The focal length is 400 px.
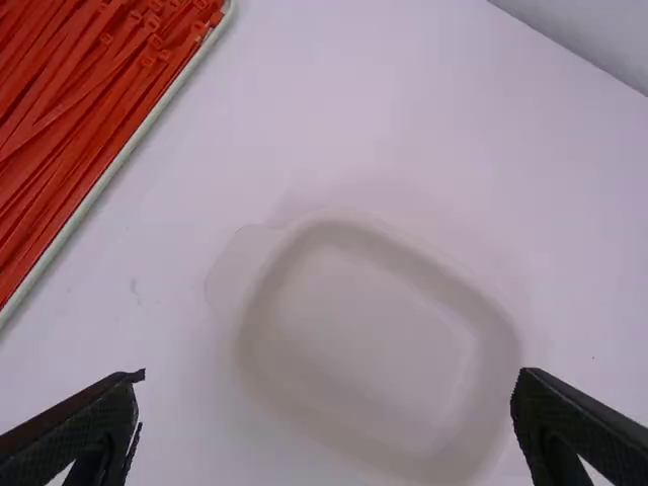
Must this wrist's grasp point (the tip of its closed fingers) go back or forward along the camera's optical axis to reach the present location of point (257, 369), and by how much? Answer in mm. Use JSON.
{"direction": "forward", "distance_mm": 174}

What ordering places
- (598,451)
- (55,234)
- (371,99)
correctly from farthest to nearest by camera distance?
(371,99)
(55,234)
(598,451)

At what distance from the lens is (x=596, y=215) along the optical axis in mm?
343

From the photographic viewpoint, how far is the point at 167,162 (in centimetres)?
28.7

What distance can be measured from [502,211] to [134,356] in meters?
0.30

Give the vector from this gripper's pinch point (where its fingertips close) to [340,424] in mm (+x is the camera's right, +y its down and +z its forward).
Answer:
(10, 86, 175)

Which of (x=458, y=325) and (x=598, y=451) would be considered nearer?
(x=598, y=451)

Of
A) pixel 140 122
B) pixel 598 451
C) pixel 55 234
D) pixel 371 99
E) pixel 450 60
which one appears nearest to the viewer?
pixel 598 451

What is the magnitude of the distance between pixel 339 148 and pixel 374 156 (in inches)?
1.12

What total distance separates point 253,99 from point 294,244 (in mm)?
129

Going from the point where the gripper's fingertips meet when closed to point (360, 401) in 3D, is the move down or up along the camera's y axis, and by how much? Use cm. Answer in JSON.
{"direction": "down", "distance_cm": 7.2}

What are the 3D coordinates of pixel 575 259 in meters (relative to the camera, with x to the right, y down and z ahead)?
(0.210, 0.010, 0.330)

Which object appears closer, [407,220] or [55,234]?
[55,234]

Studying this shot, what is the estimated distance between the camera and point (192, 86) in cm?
30.2

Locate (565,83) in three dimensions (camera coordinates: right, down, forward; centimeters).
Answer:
(22.5, -15.4, 36.8)

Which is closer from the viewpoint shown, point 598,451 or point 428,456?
point 598,451

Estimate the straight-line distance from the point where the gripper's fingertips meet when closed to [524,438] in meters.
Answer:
0.05

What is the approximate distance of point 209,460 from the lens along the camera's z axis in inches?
9.94

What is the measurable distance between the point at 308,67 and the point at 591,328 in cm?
31.4

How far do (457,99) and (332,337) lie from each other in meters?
0.23

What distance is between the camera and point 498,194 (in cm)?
33.0

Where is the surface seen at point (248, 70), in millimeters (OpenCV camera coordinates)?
(-61, -141, 313)

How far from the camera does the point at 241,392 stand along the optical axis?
264mm

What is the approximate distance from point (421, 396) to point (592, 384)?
0.473ft

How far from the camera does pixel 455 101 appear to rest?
0.34m

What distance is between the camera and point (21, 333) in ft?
0.82

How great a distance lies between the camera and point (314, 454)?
264 mm
